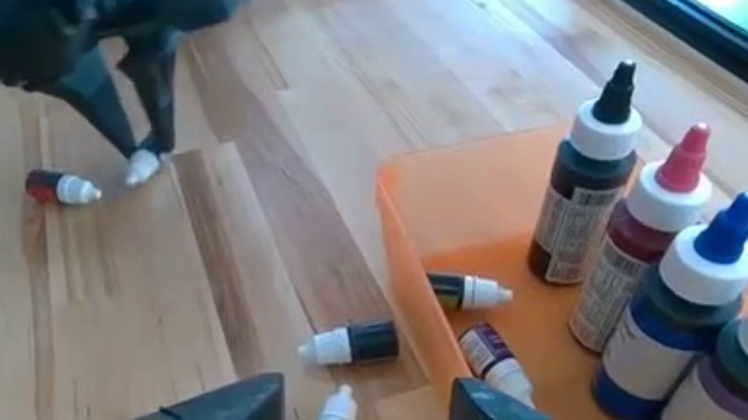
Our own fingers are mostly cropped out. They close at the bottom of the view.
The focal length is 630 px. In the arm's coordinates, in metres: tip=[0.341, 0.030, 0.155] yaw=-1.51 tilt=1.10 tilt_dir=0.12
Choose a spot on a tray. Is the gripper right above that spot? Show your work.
Tray: at (455, 232)
Where the gripper would land: below the image
Gap right in the image ≈ 0.052 m
Gap up in the image ≈ 0.205 m
Image right, in the arm's axes = (cos(yaw), sin(yaw)) = (cos(-1.51), sin(-1.51)) = (0.061, -0.998)
Image up, in the arm's axes = (-sin(yaw), cos(yaw)) = (0.998, 0.061)
Move = gap right × image right + gap up × image up = 0.052 × (0.061, -0.998) + 0.205 × (0.998, 0.061) = (0.208, -0.039) m
New position = tip + move = (0.341, 0.030) + (0.208, -0.039) = (0.549, -0.009) m
Length of the move = √(0.208² + (-0.039)²) = 0.212 m
Lined up (within 0.02 m)? 0.212 ≥ 0.02, so no
